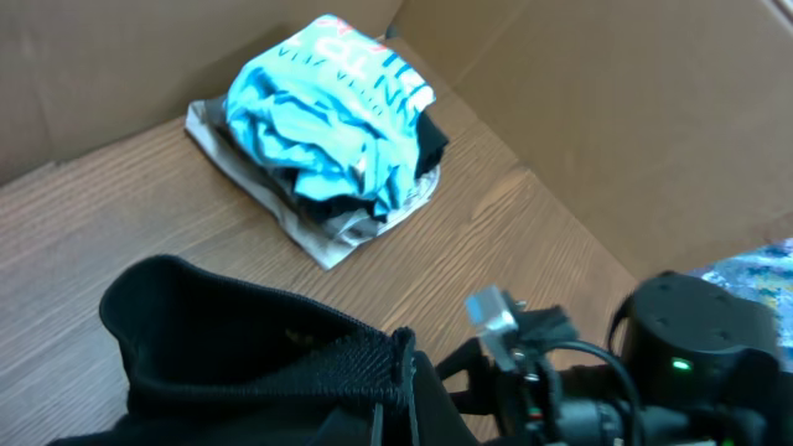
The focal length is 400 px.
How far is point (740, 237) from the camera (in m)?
0.72
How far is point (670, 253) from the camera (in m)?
0.81
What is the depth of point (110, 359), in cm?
37.2
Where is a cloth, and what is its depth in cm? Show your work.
Location: (328, 99)
Edge pixels: (248, 62), (415, 167)
Apparent size = √((415 − 248)² + (167 − 62)²) = 197 px
True size ≈ 22.4 cm
Distance = focal length × true size / apparent size = 400 × 22.4 / 197 = 45.5 cm
